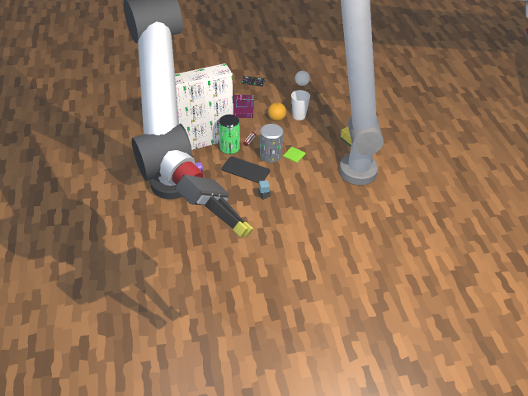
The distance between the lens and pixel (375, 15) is 260 cm.
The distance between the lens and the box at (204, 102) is 181 cm.
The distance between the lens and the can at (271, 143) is 183 cm.
